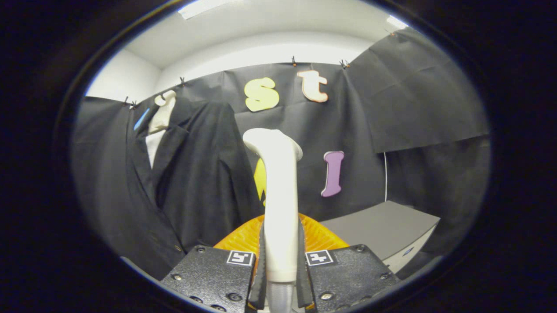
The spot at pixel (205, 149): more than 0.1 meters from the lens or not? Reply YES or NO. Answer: YES
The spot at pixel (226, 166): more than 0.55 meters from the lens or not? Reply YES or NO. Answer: NO
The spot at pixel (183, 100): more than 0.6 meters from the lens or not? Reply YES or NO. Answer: NO
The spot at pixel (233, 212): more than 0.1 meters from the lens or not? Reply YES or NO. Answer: YES
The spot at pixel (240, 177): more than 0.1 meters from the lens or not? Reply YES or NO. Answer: YES
